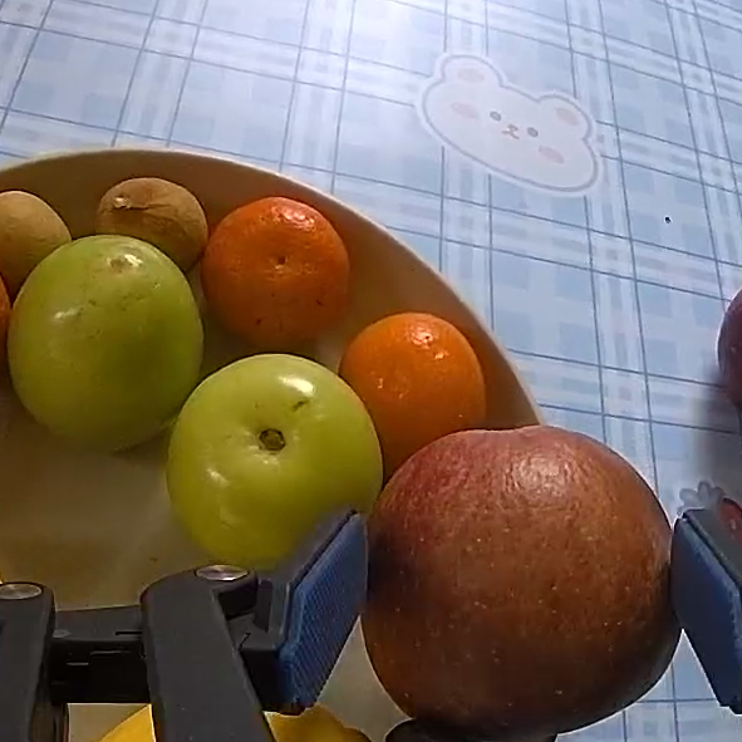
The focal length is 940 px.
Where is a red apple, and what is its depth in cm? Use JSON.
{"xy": [516, 554], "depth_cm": 13.6}
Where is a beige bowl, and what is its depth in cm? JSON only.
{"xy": [55, 514], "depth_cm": 19.3}
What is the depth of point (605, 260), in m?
0.302
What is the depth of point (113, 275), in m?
0.179
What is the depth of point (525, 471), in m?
0.145
